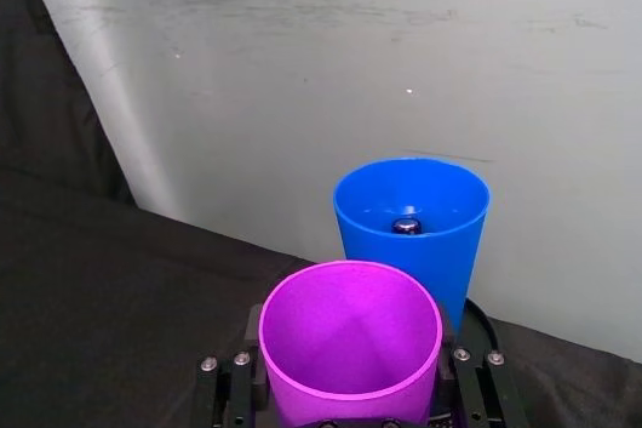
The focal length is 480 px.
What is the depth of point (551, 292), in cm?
67.7
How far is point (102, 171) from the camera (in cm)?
88.5
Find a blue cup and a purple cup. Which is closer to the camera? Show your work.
Blue cup: pixel (433, 192), depth ≈ 23.8 cm
Purple cup: pixel (350, 329), depth ≈ 14.7 cm
Comparison: 14.7 < 23.8
Closer: purple cup
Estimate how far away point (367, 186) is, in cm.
24.2
